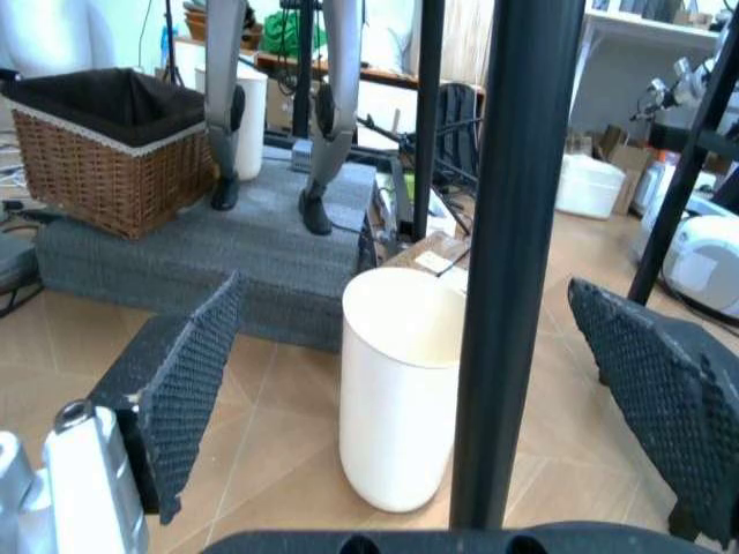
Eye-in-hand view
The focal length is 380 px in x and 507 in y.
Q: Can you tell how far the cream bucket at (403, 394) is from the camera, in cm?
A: Roughly 51.9cm.
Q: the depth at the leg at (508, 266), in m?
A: Roughly 0.232m.
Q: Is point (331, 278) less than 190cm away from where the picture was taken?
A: Yes.
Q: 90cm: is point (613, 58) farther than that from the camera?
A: Yes.
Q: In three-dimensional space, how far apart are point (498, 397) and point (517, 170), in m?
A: Roughly 0.115m.
